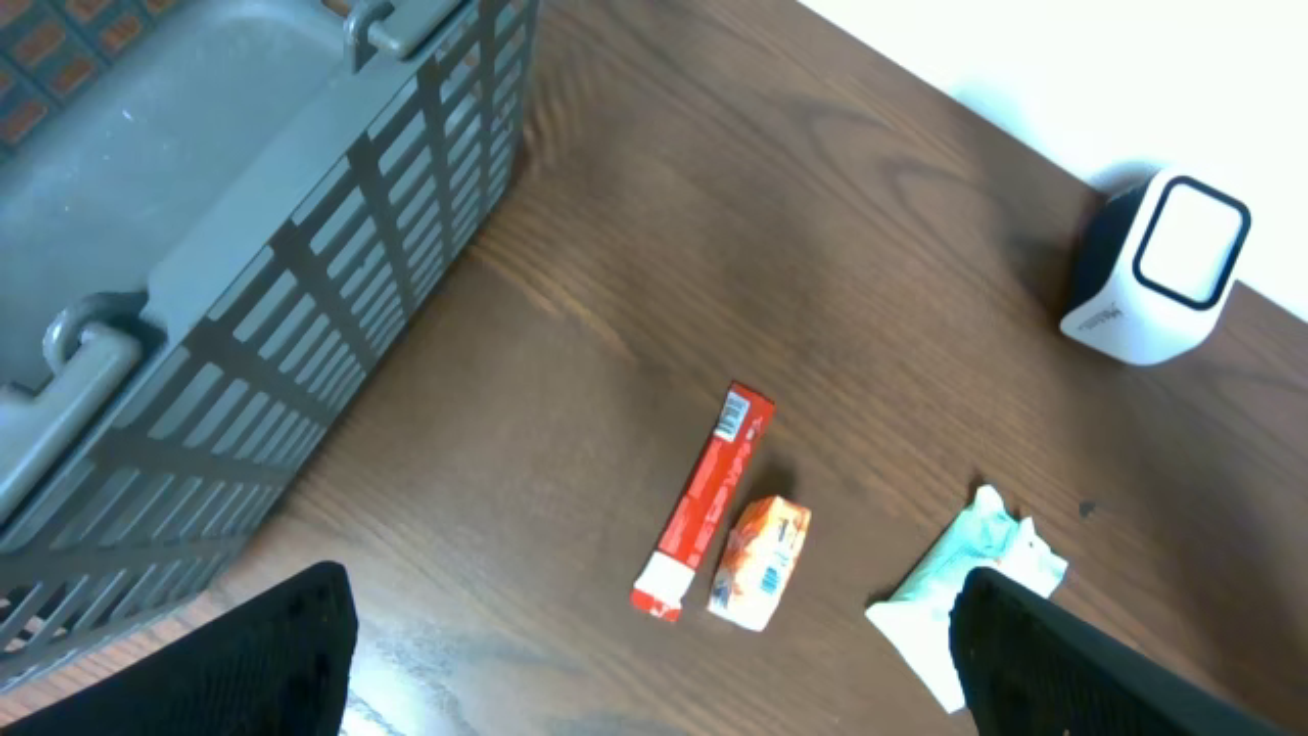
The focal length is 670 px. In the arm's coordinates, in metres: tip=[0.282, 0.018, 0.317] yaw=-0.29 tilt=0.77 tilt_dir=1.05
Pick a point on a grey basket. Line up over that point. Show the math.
Grey basket: at (211, 366)
Spot straight below the gripper: (540, 571)
Error right in the picture ≈ -0.117 m
Error up in the picture ≈ 0.063 m
Picture right, in the arm's axes = (cos(yaw), sin(yaw)) = (cos(-0.29), sin(-0.29)) = (0.958, -0.286)
Picture up, in the arm's axes = (-sin(yaw), cos(yaw)) = (0.286, 0.958)
Move = error right × picture right + error up × picture up = -0.117 × (0.958, -0.286) + 0.063 × (0.286, 0.958) = (-0.094, 0.094) m
Target = tip + move = (0.282, 0.018) + (-0.094, 0.094) = (0.188, 0.112) m
Distance to move = √((-0.094)² + 0.094²) = 0.133 m
Lined up already (within 0.02 m)? 0.133 ≥ 0.02, so no
